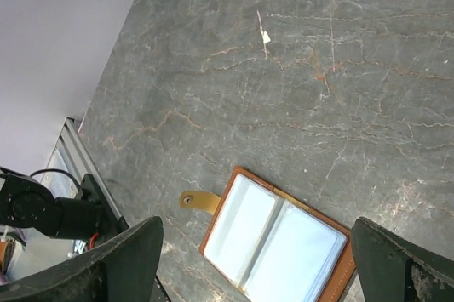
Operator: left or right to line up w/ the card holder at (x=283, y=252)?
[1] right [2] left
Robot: [1] right
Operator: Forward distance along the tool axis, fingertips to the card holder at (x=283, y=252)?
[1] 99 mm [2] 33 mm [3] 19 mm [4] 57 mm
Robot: [4] 57 mm
